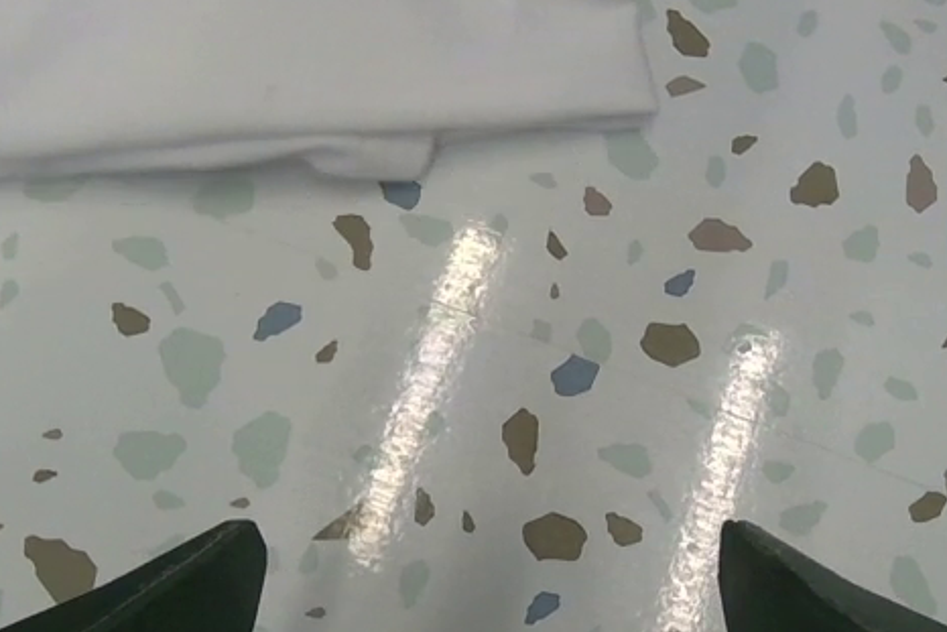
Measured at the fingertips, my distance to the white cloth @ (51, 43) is 8.7 inches.
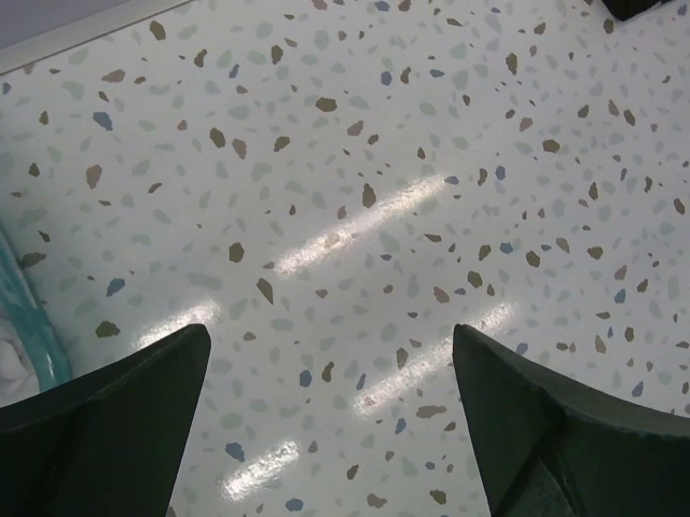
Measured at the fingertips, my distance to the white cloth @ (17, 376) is 12.7 inches.
